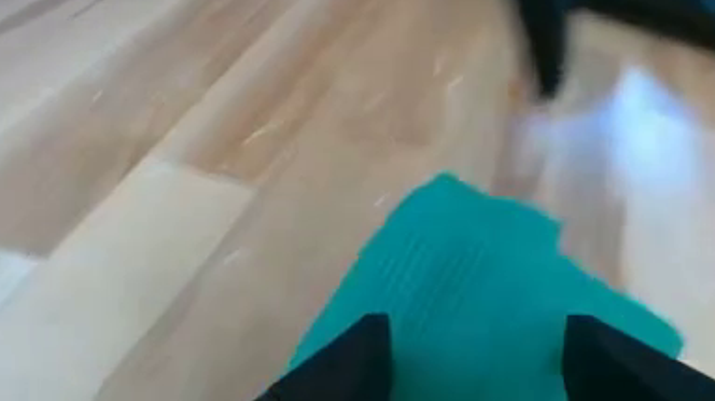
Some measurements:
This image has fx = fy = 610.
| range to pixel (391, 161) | 255mm |
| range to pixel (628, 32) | 389mm |
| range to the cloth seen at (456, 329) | 127mm |
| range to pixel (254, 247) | 210mm |
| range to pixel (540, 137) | 286mm |
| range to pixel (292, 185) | 236mm |
